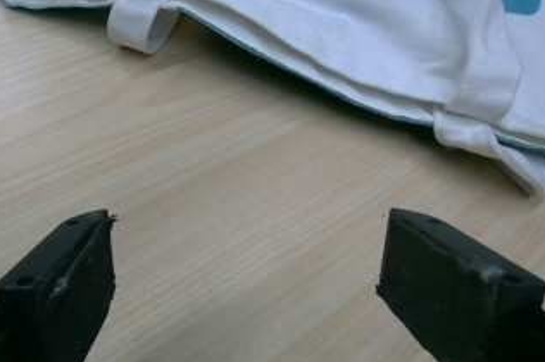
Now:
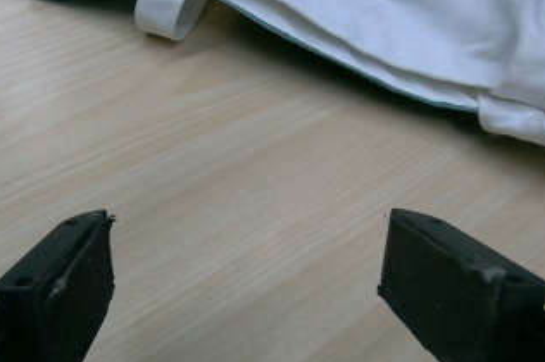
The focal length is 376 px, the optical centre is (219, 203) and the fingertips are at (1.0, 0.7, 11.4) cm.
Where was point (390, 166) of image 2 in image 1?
[352, 176]
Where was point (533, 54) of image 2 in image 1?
[480, 73]
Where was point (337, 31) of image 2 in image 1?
[302, 48]
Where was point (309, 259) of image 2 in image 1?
[272, 267]
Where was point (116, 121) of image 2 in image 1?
[87, 131]
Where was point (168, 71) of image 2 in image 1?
[140, 83]
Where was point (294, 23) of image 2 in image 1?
[261, 39]
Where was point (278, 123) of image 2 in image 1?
[245, 134]
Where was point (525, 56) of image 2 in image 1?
[473, 74]
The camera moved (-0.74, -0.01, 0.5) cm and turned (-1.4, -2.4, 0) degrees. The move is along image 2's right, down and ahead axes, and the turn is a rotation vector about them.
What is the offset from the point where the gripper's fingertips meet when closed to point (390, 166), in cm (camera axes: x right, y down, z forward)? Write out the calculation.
In image 1: (352, 176)
Lens distortion: small
With the camera's turn undone = (352, 176) rotated by (1.4, 2.4, 0) degrees = (370, 166)
Shift in x = 370 - 390 = -20 px
Pixels from centre = 370 - 219 = 151 px
Depth = (focal length * move right - pixels from centre * move ahead) / shift = (376 * (-0.74) - 151 * 0.5) / (-20) = (-278.24 - 75.5) / (-20) = -353.74 / (-20) = 17.7 cm
Right of the camera = (x - centre x) * depth / focal length = (390 - 219) * 17.7 / 376 = 8.0 cm
Down from the camera = (y - centre y) * depth / focal length = (166 - 203) * 17.7 / 376 = -1.7 cm
Offset = (right, down, depth) - fingertips = (8.0, -1.7, 17.7) - (1.0, 0.7, 11.4) = (7.0, -2.4, 6.3) cm
Between the fingers? no
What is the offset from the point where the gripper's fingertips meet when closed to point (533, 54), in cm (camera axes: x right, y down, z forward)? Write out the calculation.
In image 1: (480, 73)
Lens distortion: small
With the camera's turn undone = (480, 73) rotated by (1.4, 2.4, 0) degrees = (507, 58)
Shift in x = 507 - 533 = -26 px
Pixels from centre = 507 - 219 = 288 px
Depth = (focal length * move right - pixels from centre * move ahead) / shift = (376 * (-0.74) - 288 * 0.5) / (-26) = (-278.24 - 144) / (-26) = -422.24 / (-26) = 16.2 cm
Right of the camera: about 13.7 cm
Down from the camera: about -6.5 cm
Offset = (right, down, depth) - fingertips = (13.7, -6.5, 16.2) - (1.0, 0.7, 11.4) = (12.7, -7.2, 4.8) cm
Between the fingers? no
